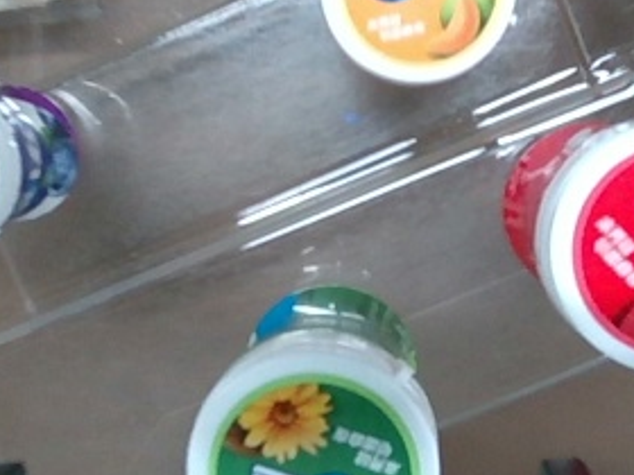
Q1. Under 400 millimeters from the camera, the spot at pixel (395, 55)? (Y/N)
A1. Y.

Q2. Under 90 millimeters from the camera, the spot at pixel (374, 340)? (Y/N)
A2. N.

Q3. Under 1000 millimeters from the camera, the spot at pixel (515, 48)? (Y/N)
A3. Y.

Q4. Under 900 millimeters from the camera, the spot at pixel (116, 220)? (Y/N)
A4. Y.

Q5. Under 90 millimeters from the camera, the spot at pixel (589, 288)? (Y/N)
A5. N.

Q6. Under 900 millimeters from the camera, the spot at pixel (132, 1)? (Y/N)
A6. Y.

